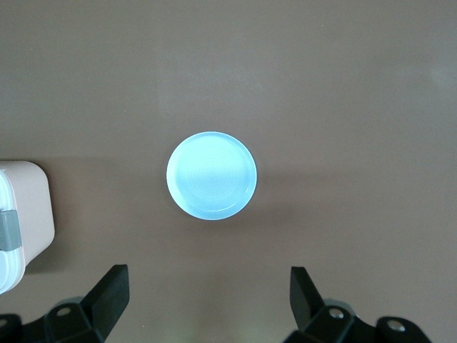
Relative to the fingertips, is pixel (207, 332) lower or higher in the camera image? In the camera image, pixel (207, 332) appears lower than the fingertips.
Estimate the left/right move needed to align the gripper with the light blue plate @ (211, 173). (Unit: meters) Something like 0.024 meters left.
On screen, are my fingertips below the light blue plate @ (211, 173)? Yes.
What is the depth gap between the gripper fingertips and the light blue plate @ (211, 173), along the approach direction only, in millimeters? That'd be 422 millimeters.
